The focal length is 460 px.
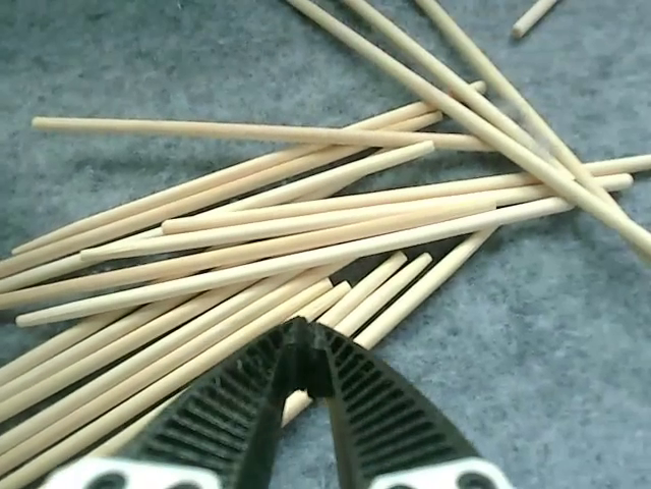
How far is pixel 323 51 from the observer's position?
0.622 ft

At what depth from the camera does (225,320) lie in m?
0.151

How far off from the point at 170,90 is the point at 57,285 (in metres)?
0.089

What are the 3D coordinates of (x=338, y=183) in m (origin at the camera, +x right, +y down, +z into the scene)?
(0.000, -0.022, 0.163)

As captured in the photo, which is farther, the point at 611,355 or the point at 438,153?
the point at 438,153

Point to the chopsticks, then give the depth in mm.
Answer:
(305, 219), 158 mm

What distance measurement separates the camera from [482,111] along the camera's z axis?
16.6 centimetres

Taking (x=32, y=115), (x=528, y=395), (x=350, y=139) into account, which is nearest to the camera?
(x=528, y=395)

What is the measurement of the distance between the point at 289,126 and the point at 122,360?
99 mm

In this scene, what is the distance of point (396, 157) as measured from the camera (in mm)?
162

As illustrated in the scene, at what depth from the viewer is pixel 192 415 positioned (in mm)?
90

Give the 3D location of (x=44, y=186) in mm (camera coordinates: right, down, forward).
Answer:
(-115, -23, 181)

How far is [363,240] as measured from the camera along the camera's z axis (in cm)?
15.5

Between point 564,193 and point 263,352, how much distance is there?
0.113 metres

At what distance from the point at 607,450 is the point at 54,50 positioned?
0.861 feet

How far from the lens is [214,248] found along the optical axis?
0.162 meters

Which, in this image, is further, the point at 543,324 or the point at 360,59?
the point at 360,59

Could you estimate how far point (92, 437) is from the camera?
0.143m
